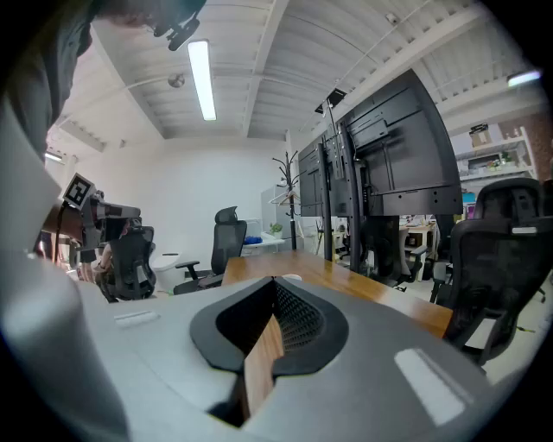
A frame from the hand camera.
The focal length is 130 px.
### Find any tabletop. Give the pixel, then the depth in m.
column 364, row 280, 0.46 m

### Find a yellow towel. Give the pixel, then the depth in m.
Not found

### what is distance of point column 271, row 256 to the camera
0.95 m

